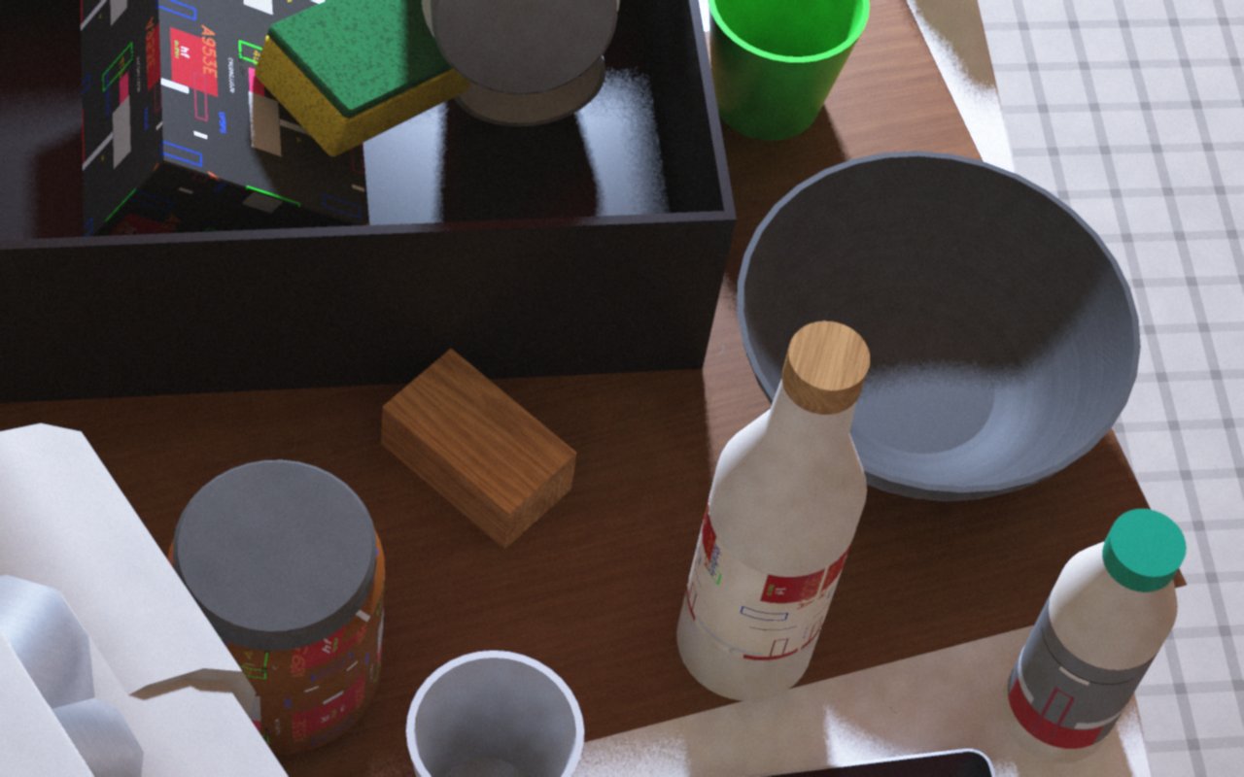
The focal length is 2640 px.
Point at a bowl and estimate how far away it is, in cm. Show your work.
Pixel: (949, 318)
Endpoints: (786, 195), (1092, 448)
Size in pixels = sqrt((1092 - 786)**2 + (448 - 195)**2) = 397 px
Actual size ~ 18.1 cm
Distance from the camera = focal length * actual size / size in pixels = 2640 * 18.1 / 397 = 120.4 cm
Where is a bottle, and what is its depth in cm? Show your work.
Pixel: (1095, 639)
Endpoints: (1045, 604), (1150, 664)
Size in pixels = sqrt((1150 - 1045)**2 + (664 - 604)**2) = 121 px
Actual size ~ 4.8 cm
Distance from the camera = focal length * actual size / size in pixels = 2640 * 4.8 / 121 = 104.7 cm
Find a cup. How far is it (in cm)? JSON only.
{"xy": [774, 82], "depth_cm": 125.3}
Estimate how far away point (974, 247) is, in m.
1.250
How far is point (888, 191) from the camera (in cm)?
124.0
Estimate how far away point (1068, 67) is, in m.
2.156
